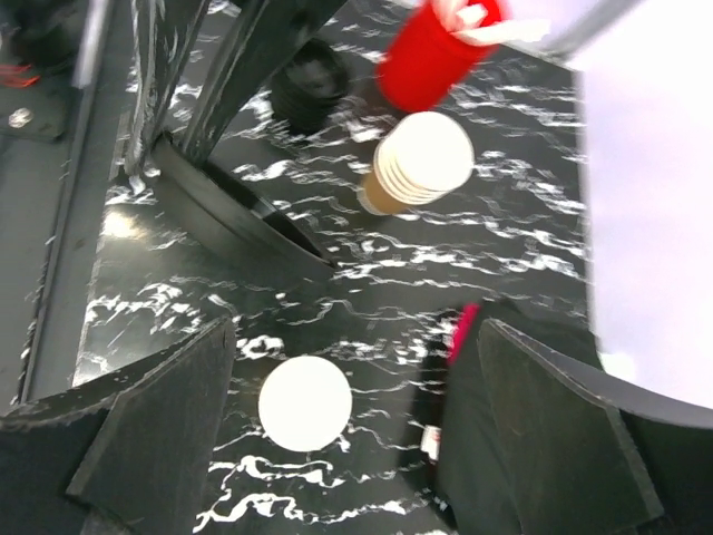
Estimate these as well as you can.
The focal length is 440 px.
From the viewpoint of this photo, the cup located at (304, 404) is 0.416 m away.
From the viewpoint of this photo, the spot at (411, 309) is 0.582 m away.
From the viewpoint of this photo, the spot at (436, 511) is 0.544 m away.
